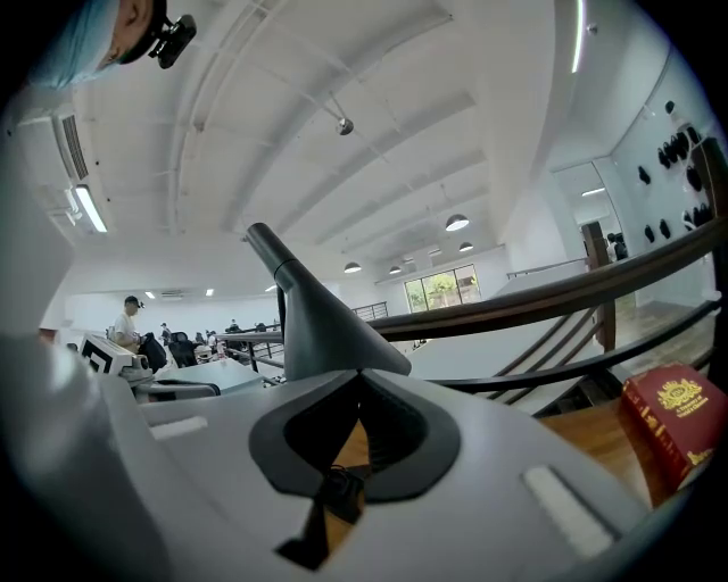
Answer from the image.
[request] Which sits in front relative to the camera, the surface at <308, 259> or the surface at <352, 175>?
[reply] The surface at <352, 175>
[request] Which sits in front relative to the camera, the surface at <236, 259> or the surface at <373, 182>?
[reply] The surface at <373, 182>
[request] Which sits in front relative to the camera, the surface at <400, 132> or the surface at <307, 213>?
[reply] The surface at <400, 132>
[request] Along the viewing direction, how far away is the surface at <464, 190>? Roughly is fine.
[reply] 4.3 meters
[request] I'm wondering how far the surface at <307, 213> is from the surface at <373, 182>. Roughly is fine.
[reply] 2.0 meters
